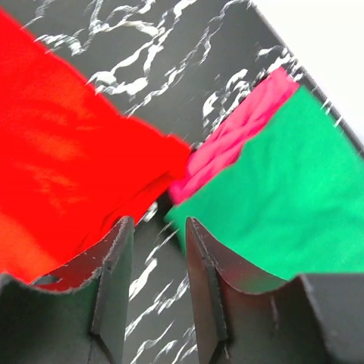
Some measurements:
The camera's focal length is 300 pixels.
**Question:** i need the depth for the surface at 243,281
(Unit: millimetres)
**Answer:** 74 millimetres

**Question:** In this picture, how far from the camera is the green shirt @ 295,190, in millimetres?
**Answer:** 345 millimetres

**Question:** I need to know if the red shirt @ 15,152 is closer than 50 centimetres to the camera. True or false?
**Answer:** True

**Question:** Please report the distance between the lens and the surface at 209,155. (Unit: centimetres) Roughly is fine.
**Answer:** 34 centimetres

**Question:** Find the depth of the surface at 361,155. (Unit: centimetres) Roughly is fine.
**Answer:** 45 centimetres

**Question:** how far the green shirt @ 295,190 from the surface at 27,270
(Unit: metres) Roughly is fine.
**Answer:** 0.30 metres

